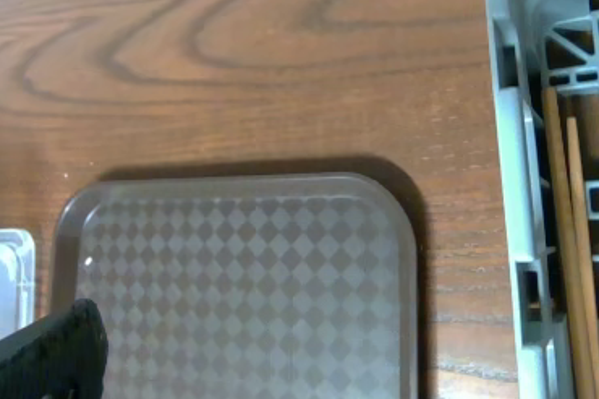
Looking at the image, how far left or right of the fingertips is the wooden stick located at (551, 114)?
Options: right: 10.1 centimeters | left: 10.1 centimeters
=> right: 10.1 centimeters
How far should I advance the hand so its fingertips are level with the wooden stick located at (551, 114)?
Options: 31.5 centimeters | 10.8 centimeters | 53.8 centimeters | 18.4 centimeters
=> 18.4 centimeters
